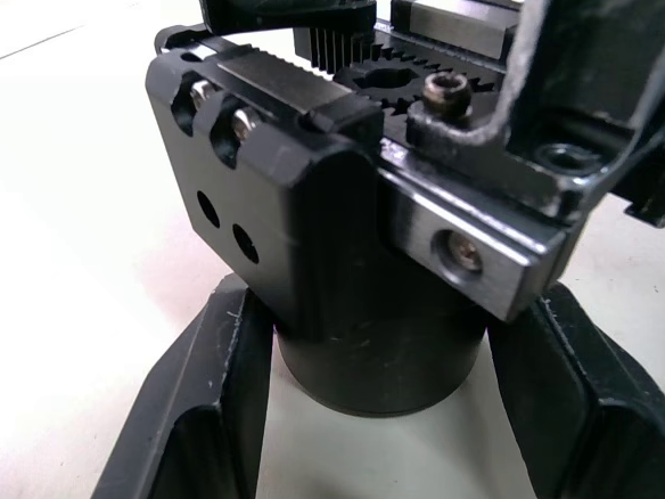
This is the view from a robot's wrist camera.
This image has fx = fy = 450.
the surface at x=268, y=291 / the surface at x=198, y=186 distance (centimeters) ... 1.9
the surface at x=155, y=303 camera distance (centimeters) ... 11.2
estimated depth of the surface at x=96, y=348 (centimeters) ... 10.5
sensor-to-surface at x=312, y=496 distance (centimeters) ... 8.3
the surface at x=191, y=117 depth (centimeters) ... 6.7
